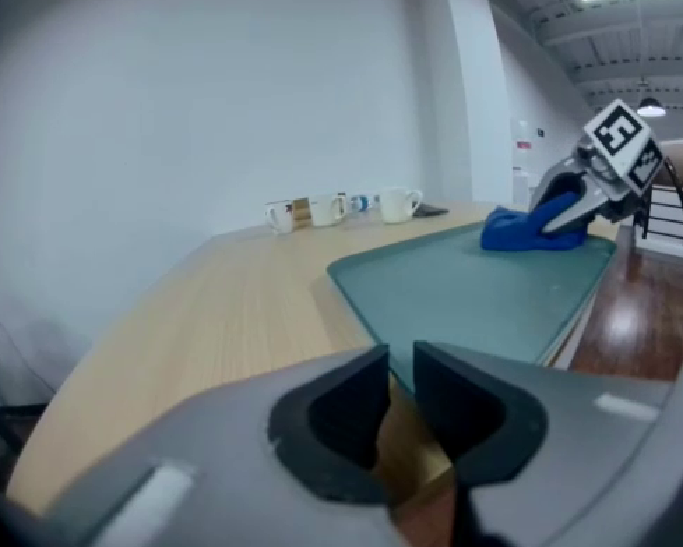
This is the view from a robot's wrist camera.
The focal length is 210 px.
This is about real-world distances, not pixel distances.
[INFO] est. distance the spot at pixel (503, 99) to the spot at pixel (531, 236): 1317 millimeters
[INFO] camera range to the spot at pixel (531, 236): 197 millimeters
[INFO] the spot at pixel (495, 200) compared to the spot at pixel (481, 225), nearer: the spot at pixel (481, 225)
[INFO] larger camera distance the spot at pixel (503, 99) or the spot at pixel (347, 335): the spot at pixel (503, 99)
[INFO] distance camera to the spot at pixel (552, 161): 1449 millimeters
